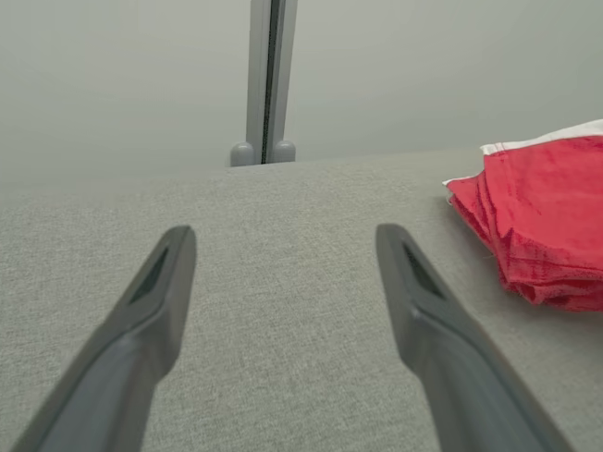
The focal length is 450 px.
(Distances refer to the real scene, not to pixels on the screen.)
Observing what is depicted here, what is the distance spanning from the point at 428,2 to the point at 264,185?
0.507 meters

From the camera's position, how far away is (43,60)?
22.78 inches

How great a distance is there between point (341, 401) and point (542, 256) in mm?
133

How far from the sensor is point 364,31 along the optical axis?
702 millimetres

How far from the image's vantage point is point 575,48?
85.3 cm

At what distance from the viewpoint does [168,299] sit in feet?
0.272

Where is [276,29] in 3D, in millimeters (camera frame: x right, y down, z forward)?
(-37, -297, 669)

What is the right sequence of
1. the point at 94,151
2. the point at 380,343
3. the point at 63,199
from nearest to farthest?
1. the point at 380,343
2. the point at 63,199
3. the point at 94,151

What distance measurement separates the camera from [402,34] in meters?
0.726

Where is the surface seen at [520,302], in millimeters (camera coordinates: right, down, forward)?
(134, 47, 279)

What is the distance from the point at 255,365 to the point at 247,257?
0.284ft

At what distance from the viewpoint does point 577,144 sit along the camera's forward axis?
31.4cm

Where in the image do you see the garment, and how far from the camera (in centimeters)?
(595, 232), 25.4 centimeters

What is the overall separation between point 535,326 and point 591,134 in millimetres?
155

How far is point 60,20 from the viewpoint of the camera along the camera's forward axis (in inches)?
22.05

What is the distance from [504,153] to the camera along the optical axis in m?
0.332

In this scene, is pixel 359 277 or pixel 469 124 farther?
pixel 469 124

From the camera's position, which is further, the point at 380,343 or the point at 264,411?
the point at 380,343
